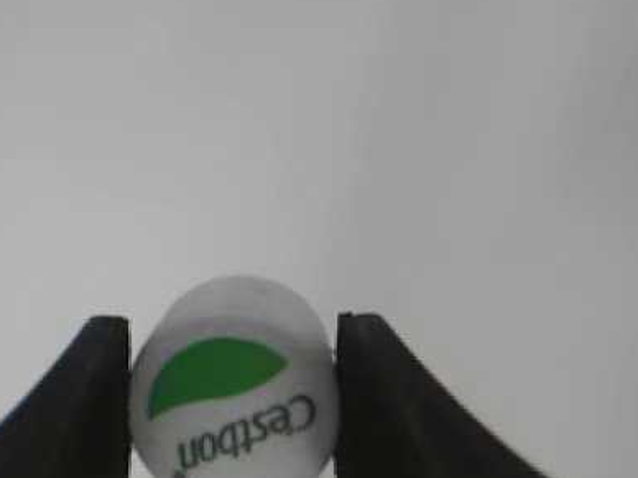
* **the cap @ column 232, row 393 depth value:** 10.2 cm.
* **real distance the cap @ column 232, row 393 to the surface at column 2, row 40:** 23.1 cm.
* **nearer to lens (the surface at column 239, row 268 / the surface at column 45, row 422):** The surface at column 45, row 422.
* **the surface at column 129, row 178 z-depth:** 30.0 cm.
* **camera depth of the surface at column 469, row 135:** 31.8 cm.
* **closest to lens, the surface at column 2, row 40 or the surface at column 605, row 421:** The surface at column 2, row 40.
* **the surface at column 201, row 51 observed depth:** 29.6 cm.
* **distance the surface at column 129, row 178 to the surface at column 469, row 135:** 13.2 cm.
